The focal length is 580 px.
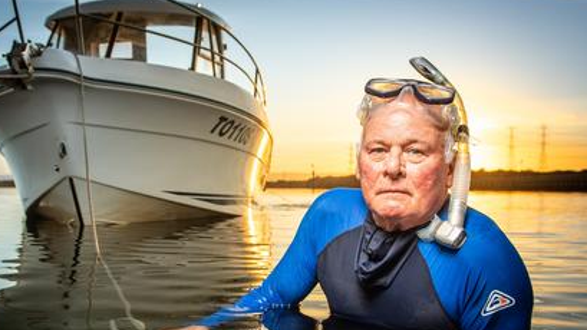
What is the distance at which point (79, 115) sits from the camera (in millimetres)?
8177

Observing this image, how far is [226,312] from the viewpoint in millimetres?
2917

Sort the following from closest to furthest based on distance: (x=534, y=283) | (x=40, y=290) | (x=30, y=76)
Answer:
1. (x=40, y=290)
2. (x=534, y=283)
3. (x=30, y=76)

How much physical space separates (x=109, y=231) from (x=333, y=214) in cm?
649

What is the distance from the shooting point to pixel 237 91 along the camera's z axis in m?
10.1

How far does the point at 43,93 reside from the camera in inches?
318

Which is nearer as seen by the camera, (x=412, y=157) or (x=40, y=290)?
(x=412, y=157)

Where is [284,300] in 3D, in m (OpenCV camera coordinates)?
(-0.05, 0.73, 3.09)

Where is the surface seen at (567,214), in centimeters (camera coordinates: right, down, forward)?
(780, 143, 1722)

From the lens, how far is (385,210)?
240 cm

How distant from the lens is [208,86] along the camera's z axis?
9236mm

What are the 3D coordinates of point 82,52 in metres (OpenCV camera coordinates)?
(-3.19, -1.71, 8.51)

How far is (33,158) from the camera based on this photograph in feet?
29.1

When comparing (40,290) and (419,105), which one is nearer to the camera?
(419,105)

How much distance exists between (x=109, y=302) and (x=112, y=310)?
0.89ft

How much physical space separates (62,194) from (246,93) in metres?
3.69

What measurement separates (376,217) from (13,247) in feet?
18.0

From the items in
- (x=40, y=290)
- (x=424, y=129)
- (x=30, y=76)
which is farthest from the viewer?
(x=30, y=76)

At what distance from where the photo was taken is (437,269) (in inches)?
95.1

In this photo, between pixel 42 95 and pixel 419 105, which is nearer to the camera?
pixel 419 105

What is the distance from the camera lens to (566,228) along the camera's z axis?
37.3 feet

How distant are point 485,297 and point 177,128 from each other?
7.26 meters

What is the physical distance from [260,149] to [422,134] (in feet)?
33.0
